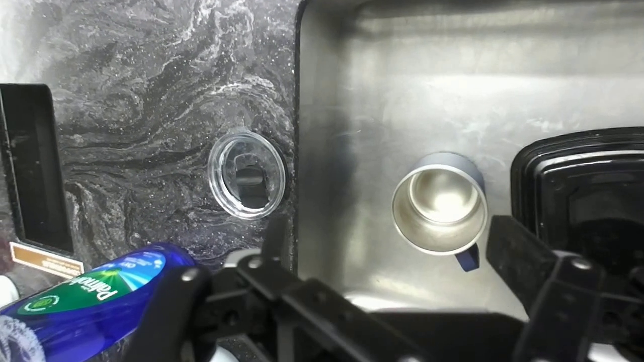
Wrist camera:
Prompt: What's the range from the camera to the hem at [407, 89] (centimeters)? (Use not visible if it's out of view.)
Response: not visible

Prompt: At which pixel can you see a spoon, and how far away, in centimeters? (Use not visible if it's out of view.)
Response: not visible

